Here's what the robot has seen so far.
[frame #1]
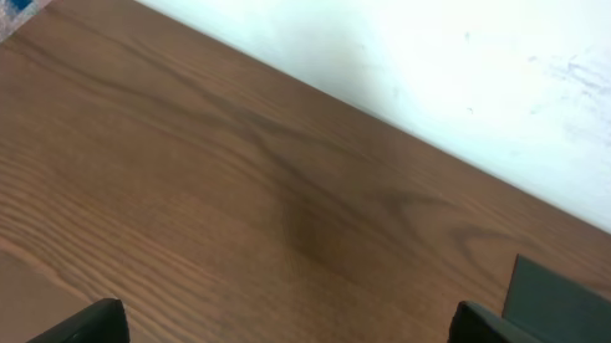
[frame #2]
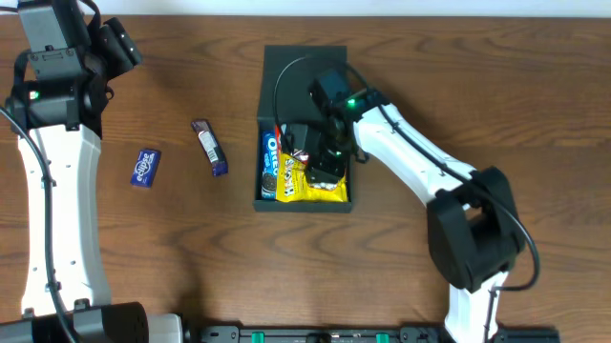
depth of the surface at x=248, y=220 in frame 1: 44 cm
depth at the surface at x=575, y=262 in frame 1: 48 cm
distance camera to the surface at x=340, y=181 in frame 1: 48 cm
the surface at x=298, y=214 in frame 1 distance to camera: 45 cm
